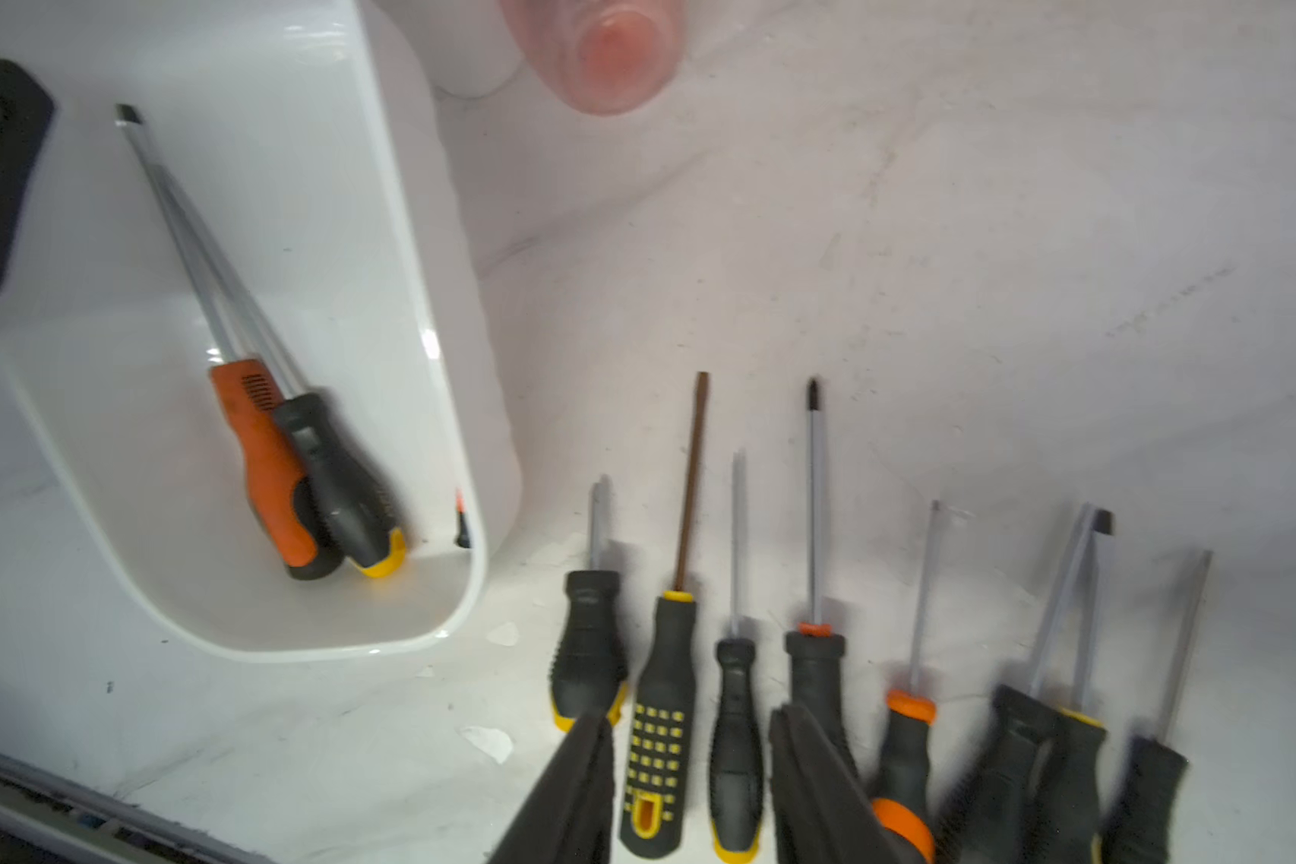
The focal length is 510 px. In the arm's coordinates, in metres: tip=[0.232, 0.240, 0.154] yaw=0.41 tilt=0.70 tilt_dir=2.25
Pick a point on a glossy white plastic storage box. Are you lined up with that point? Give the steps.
Glossy white plastic storage box: pixel (283, 99)
Where the gripper would land, going straight down: (757, 641)
Gap right in the picture ≈ -0.183 m
Gap up in the picture ≈ 0.205 m
Picture right, in the arm's axes = (cos(yaw), sin(yaw)) = (cos(0.41), sin(0.41)) = (0.917, 0.399)
Picture up, in the arm's axes = (-sin(yaw), cos(yaw)) = (-0.399, 0.917)
Move = gap right × picture right + gap up × picture up = -0.183 × (0.917, 0.399) + 0.205 × (-0.399, 0.917) = (-0.250, 0.115) m
Goal = tip + move = (0.232, 0.240) + (-0.250, 0.115) = (-0.018, 0.355) m
Length of the move = √((-0.250)² + 0.115²) = 0.275 m
Lined up (within 0.02 m)? 0.275 ≥ 0.02, so no
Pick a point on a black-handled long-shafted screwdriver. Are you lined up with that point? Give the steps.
Black-handled long-shafted screwdriver: pixel (1134, 843)
Where the gripper would land, going straight down: (757, 641)
Gap right in the picture ≈ 0.130 m
Gap up in the picture ≈ -0.059 m
Picture right, in the arm's axes = (cos(yaw), sin(yaw)) = (cos(0.41), sin(0.41)) = (0.917, 0.399)
Picture up, in the arm's axes = (-sin(yaw), cos(yaw)) = (-0.399, 0.917)
Move = gap right × picture right + gap up × picture up = 0.130 × (0.917, 0.399) + (-0.059) × (-0.399, 0.917) = (0.143, -0.002) m
Goal = tip + move = (0.232, 0.240) + (0.143, -0.002) = (0.375, 0.238) m
Length of the move = √(0.143² + (-0.002)²) = 0.143 m
Lined up (within 0.02 m)? 0.143 ≥ 0.02, so no
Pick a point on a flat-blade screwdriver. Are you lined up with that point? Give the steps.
Flat-blade screwdriver: pixel (279, 488)
Where the gripper would land, going straight down: (757, 641)
Gap right in the picture ≈ -0.214 m
Gap up in the picture ≈ 0.060 m
Picture right, in the arm's axes = (cos(yaw), sin(yaw)) = (cos(0.41), sin(0.41)) = (0.917, 0.399)
Picture up, in the arm's axes = (-sin(yaw), cos(yaw)) = (-0.399, 0.917)
Move = gap right × picture right + gap up × picture up = -0.214 × (0.917, 0.399) + 0.060 × (-0.399, 0.917) = (-0.220, -0.030) m
Goal = tip + move = (0.232, 0.240) + (-0.220, -0.030) = (0.012, 0.210) m
Length of the move = √((-0.220)² + (-0.030)²) = 0.222 m
Lined up (within 0.02 m)? 0.222 ≥ 0.02, so no
